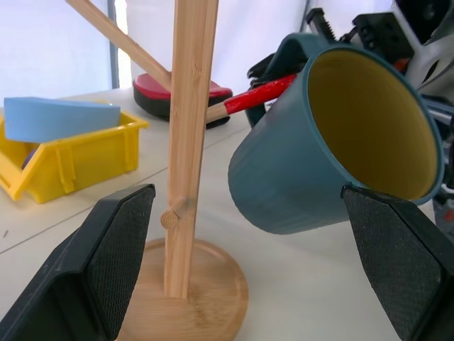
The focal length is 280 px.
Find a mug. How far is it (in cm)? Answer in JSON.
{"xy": [300, 149], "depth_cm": 12.0}
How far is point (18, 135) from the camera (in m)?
0.349
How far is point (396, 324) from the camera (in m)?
0.071
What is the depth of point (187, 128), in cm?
16.8
